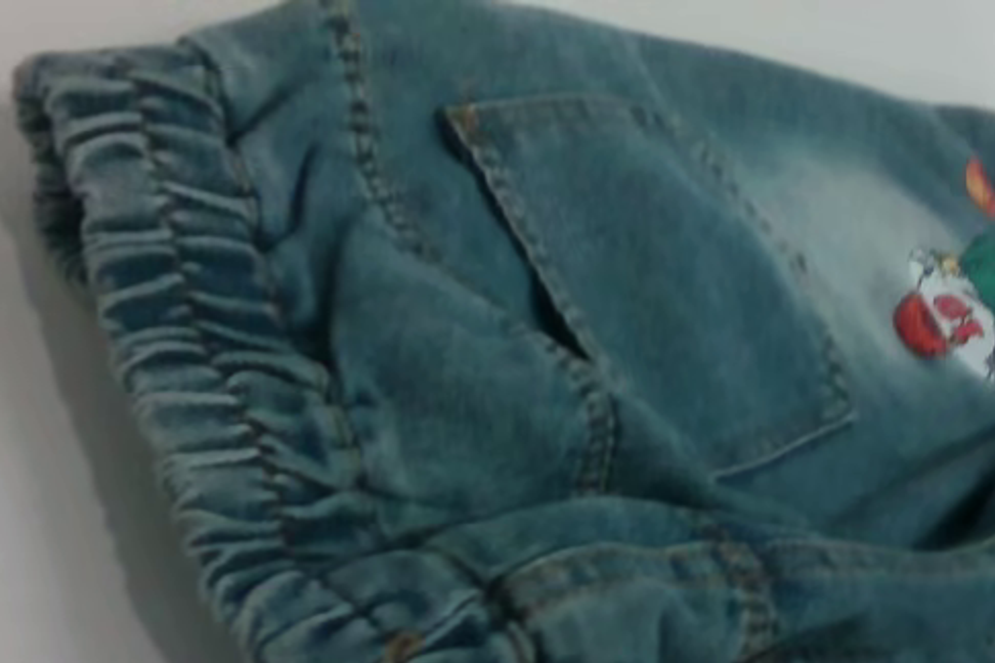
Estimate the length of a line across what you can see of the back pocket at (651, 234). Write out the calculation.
True size ≈ 12.0 cm
Edges: (572, 96), (777, 456)
Size in pixels = √((777 − 572)² + (456 − 96)²) = 414 px
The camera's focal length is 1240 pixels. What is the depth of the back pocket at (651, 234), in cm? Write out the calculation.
Depth = focal length × true size / size in pixels = 1240 × 12.0 / 414 = 35.9 cm
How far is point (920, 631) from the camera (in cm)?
36.0
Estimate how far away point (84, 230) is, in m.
0.246
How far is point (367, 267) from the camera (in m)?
0.284
